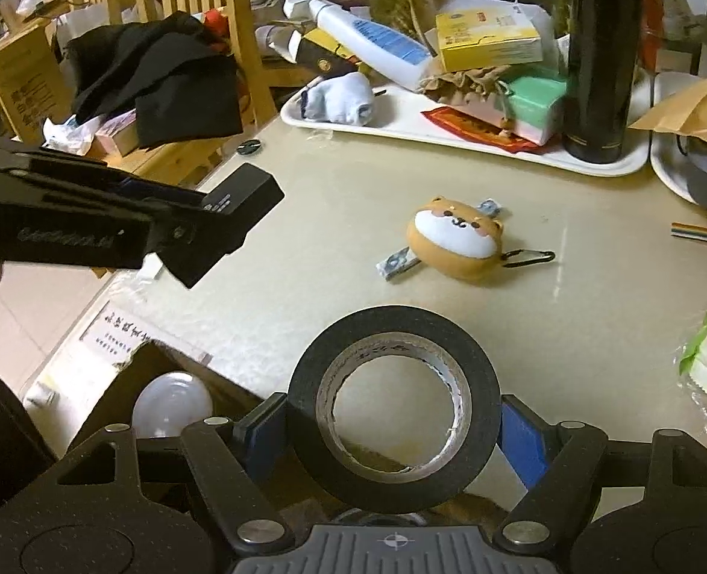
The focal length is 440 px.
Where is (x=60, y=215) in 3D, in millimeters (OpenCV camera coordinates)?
(-90, -22, 116)

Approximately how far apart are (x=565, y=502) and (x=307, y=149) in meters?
0.482

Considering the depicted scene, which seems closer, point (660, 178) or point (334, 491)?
point (334, 491)

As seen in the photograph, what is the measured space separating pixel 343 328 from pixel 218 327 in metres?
0.235

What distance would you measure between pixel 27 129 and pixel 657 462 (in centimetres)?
121.5

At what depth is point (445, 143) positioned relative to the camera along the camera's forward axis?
41.8cm

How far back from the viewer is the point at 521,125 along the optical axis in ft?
1.287

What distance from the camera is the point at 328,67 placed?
0.538 meters

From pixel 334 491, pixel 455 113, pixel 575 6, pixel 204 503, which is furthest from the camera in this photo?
pixel 455 113

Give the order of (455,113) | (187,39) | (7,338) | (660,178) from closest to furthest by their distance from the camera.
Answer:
1. (660,178)
2. (455,113)
3. (187,39)
4. (7,338)

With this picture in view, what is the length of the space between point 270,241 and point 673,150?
411 millimetres

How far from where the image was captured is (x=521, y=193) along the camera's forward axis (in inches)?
14.81

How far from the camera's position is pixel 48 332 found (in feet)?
3.605

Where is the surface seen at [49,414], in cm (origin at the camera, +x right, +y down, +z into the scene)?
(-28.1, 11.3, 33.4)

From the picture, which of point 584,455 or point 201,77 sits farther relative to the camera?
point 201,77

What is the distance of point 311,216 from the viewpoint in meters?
0.417

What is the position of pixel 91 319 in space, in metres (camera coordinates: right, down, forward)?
(-0.263, 0.031, 0.398)

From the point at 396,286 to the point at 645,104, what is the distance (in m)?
0.376

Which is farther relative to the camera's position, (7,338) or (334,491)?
(7,338)

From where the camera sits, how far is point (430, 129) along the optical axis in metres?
0.460

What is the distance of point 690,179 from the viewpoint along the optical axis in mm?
289

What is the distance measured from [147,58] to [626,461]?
867 mm

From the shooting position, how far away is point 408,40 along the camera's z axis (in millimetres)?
508
